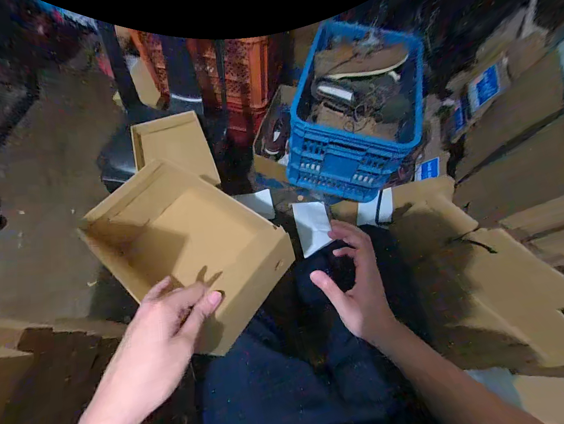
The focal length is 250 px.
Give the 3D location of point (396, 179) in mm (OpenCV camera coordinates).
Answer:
(446, -126, 964)

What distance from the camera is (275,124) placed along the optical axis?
1.07 meters

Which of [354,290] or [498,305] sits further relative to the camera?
[498,305]

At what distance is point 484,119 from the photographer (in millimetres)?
723

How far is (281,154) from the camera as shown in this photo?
1.08 meters

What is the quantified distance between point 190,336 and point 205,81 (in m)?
0.94

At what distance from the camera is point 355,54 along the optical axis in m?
0.79

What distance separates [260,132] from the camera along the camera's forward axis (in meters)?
1.06

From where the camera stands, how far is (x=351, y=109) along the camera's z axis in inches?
29.02

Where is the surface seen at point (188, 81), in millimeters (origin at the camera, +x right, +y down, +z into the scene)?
(-350, -485, 920)

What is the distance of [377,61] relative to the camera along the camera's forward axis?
765 millimetres

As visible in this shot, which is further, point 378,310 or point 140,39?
point 140,39

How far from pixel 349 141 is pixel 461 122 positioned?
439 millimetres

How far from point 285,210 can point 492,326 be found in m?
0.80

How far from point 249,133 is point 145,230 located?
0.67 m

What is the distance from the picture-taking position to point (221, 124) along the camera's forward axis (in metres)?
1.05

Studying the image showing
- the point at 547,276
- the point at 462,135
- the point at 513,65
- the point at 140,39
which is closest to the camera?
the point at 547,276

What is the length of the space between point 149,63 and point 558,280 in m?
1.33

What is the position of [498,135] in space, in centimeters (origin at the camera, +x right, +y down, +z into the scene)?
(58.0, -20.5, 66.1)

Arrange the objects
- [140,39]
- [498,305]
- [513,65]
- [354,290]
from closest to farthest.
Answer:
1. [354,290]
2. [498,305]
3. [513,65]
4. [140,39]

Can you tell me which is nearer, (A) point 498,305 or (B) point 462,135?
(A) point 498,305

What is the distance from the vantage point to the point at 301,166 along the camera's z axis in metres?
0.85

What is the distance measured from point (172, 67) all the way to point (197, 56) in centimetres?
9.9
